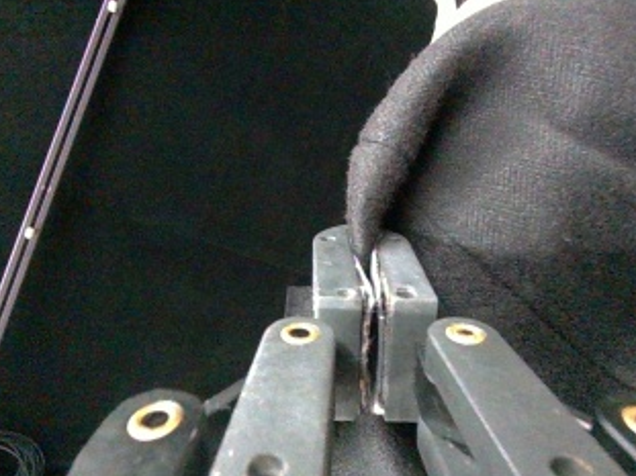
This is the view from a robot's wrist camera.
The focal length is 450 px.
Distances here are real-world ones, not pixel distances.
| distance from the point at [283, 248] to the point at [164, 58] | 0.6 m |
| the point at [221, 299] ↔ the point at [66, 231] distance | 0.4 m |
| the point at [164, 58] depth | 1.0 m |
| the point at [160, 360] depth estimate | 1.3 m |
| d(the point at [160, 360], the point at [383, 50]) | 1.1 m |
